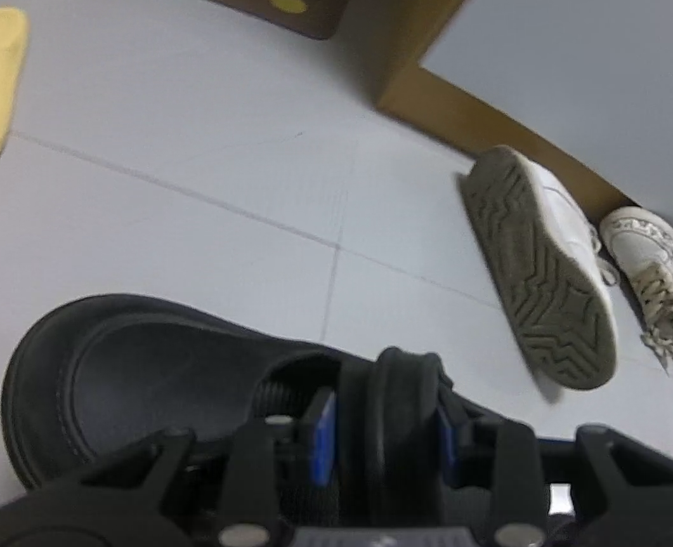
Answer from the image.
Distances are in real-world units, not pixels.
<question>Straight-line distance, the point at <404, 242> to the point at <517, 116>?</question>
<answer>21.2 centimetres</answer>
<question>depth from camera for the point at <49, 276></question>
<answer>30.6 centimetres</answer>
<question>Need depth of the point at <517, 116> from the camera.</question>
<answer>49.8 centimetres</answer>
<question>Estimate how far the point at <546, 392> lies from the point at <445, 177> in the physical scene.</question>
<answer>27.2 centimetres</answer>
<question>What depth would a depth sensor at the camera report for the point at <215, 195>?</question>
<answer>39.9 centimetres</answer>
